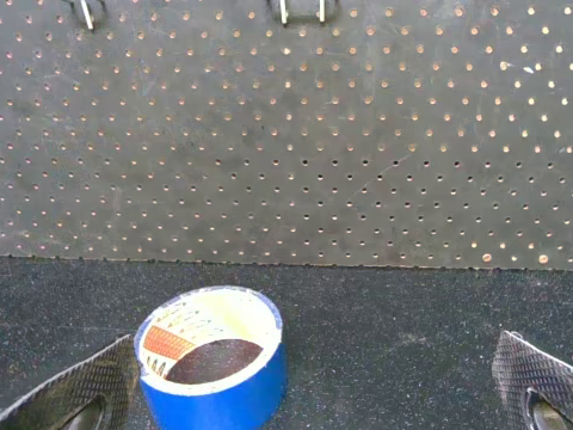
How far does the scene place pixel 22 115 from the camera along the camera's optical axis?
364 millimetres

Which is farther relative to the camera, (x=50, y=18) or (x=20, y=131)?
(x=20, y=131)

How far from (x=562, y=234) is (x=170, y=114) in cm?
36.4

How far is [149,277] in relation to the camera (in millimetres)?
386

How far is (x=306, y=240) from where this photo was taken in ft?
1.22

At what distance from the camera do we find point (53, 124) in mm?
363

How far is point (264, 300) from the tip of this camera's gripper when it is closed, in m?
0.17

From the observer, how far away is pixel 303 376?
0.27 meters

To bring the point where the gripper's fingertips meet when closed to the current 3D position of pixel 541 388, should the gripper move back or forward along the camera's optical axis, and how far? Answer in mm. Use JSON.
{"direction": "back", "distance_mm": 24}

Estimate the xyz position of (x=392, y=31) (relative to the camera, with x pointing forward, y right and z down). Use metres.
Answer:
(0.287, 0.079, -0.137)

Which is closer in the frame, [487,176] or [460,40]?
[460,40]

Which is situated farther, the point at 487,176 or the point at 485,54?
the point at 487,176

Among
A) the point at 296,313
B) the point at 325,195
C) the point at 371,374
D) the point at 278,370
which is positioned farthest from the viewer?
the point at 325,195

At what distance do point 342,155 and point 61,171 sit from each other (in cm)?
26.2

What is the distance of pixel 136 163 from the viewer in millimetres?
366

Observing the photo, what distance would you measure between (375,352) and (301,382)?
0.196 ft

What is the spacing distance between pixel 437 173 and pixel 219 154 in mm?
191

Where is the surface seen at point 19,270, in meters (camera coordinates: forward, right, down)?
(0.411, -0.267, 0.056)

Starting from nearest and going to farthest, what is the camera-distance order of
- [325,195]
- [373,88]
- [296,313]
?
[373,88] < [296,313] < [325,195]

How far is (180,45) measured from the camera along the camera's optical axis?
1.041 ft

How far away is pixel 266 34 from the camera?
0.994 ft

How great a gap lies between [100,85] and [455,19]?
11.36 inches

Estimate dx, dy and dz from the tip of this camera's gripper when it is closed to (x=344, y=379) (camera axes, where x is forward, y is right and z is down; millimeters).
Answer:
(169, 33, 83)

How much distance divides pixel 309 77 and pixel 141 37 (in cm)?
13.7

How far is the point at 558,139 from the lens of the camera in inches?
11.92

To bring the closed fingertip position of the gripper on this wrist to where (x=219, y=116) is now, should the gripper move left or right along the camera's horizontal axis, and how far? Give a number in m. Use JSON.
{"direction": "left", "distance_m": 0.064}

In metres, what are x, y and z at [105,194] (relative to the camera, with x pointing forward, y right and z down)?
(0.385, -0.171, -0.020)
